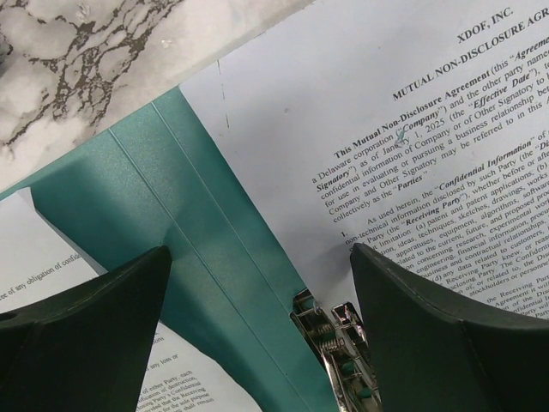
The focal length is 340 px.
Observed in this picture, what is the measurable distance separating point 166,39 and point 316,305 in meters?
0.132

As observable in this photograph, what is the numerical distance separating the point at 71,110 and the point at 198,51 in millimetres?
55

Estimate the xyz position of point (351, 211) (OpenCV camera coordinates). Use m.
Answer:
(0.033, 0.001, 0.149)

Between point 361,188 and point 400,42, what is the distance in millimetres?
58

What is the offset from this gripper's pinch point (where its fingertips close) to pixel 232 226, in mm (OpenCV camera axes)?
(-13, -12, 0)

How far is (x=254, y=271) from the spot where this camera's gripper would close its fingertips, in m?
0.014

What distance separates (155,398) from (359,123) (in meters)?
0.179

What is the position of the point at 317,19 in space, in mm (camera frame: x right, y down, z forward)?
(15, -70, 122)

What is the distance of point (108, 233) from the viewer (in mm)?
149

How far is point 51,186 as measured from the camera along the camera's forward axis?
0.460ft

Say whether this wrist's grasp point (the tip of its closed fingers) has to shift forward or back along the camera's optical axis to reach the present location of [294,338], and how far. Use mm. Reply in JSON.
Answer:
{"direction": "forward", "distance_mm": 24}

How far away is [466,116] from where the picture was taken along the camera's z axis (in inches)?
5.32

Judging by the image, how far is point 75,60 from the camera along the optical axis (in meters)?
0.124

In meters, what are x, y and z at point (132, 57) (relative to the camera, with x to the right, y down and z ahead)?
(-0.054, -0.057, 0.124)

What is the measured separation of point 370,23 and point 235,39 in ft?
0.164

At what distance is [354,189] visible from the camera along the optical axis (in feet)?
0.476

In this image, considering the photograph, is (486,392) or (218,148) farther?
(218,148)

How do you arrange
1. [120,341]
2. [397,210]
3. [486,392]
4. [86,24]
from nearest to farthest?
[486,392] → [120,341] → [86,24] → [397,210]

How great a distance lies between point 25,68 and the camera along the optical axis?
0.124m

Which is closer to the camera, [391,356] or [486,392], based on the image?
[486,392]

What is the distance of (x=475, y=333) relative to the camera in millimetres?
61

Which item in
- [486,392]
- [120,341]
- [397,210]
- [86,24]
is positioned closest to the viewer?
[486,392]

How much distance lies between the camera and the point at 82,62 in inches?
4.89

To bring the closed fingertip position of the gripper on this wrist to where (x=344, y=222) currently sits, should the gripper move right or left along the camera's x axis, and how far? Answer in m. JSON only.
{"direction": "right", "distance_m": 0.037}

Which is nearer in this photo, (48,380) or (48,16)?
(48,380)

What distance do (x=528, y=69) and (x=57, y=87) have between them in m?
0.183

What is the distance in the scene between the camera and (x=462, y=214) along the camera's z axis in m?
0.150
